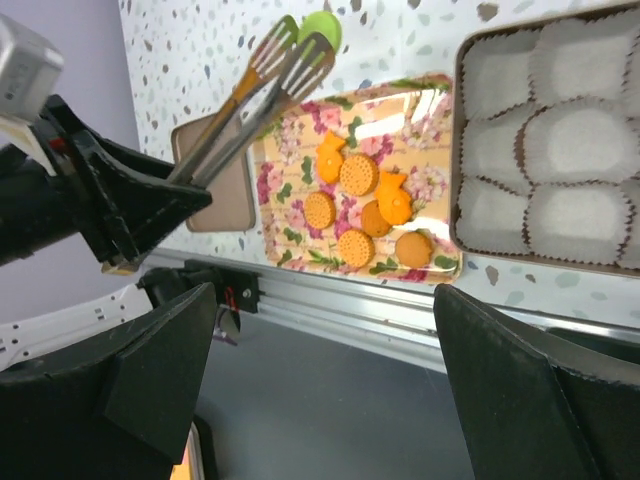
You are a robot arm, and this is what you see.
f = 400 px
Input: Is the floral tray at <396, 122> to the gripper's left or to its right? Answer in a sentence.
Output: To line up with the floral tray at <396, 122>, the gripper must shift right.
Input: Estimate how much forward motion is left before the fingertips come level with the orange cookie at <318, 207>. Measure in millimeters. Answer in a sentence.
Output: The along-axis distance from the fingertips to the orange cookie at <318, 207> works out to 275 mm.
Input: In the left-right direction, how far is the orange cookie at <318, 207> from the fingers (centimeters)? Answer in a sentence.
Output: Taken left-right from the claw, the orange cookie at <318, 207> is located 1.1 cm left.
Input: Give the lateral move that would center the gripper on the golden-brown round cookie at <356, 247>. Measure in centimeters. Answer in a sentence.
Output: The arm's lateral step to align the jaws with the golden-brown round cookie at <356, 247> is 3.5 cm right.
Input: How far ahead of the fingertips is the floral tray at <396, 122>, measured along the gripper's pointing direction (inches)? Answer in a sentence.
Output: Projected onto the approach axis, the distance from the fingertips to the floral tray at <396, 122> comes to 11.5 in.
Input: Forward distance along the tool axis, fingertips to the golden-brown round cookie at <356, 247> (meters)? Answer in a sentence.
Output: The fingertips would draw level with the golden-brown round cookie at <356, 247> after a forward move of 0.222 m.
